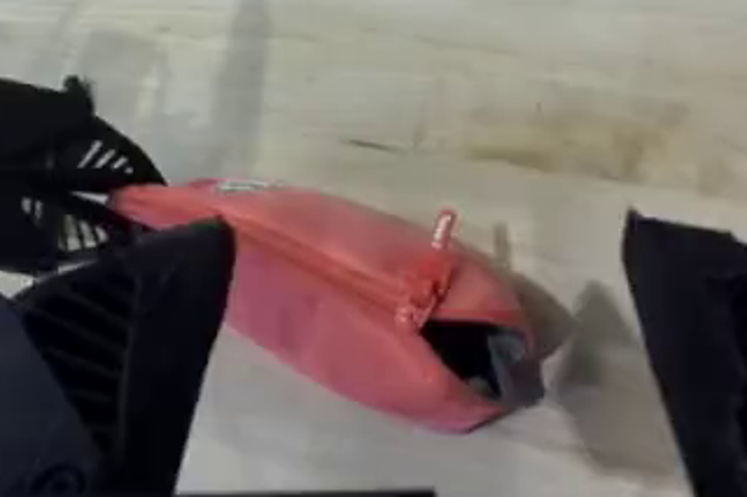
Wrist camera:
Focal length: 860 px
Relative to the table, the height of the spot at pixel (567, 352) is 0.0 cm.
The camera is 42.6 cm above the table.
